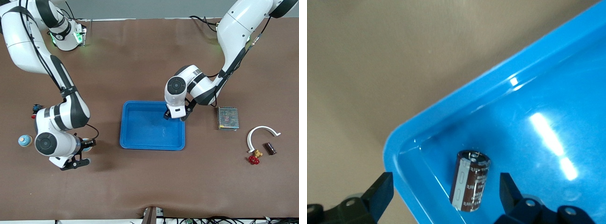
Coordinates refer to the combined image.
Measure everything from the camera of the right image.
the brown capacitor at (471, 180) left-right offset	2.1 cm right
